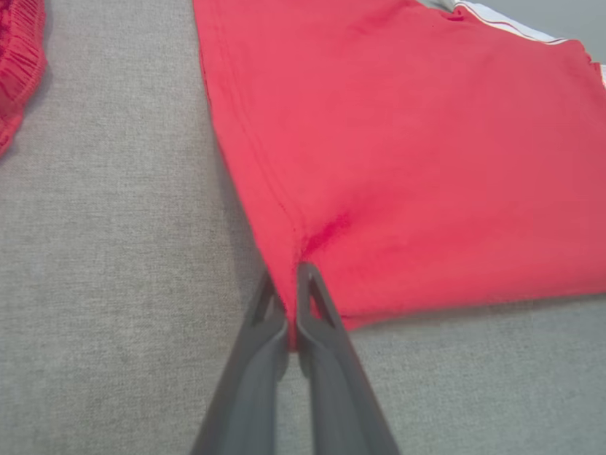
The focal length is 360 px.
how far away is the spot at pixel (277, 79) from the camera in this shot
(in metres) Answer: 0.22 metres.
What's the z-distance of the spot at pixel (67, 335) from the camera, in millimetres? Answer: 138 millimetres.
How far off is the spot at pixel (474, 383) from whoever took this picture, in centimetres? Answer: 18 centimetres.
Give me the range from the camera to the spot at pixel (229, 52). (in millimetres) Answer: 220 millimetres.
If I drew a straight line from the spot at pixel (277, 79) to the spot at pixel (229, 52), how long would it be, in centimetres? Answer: 4 centimetres.
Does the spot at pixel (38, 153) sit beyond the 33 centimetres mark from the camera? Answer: Nope.
